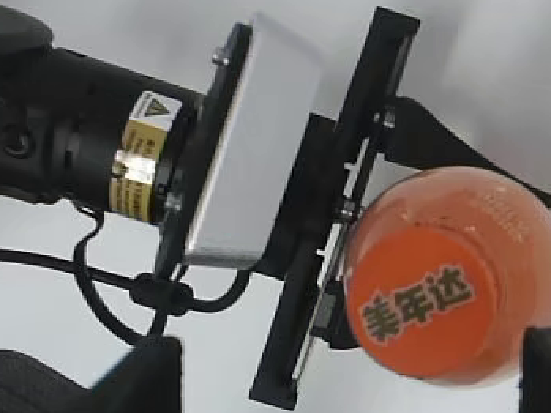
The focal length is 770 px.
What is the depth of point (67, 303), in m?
0.448
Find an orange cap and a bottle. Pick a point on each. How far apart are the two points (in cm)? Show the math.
Orange cap: pixel (422, 290), depth: about 15.2 cm
Bottle: pixel (457, 265), depth: about 15.0 cm
Gap across the image: about 0.8 cm
Depth gap = 15.2 - 15.0 = 0.2 cm
Straight-line distance = sqrt(gap across the image^2 + depth gap^2) = sqrt(0.8^2 + 0.2^2) = 0.8 cm
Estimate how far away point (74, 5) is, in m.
0.444
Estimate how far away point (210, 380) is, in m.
0.427
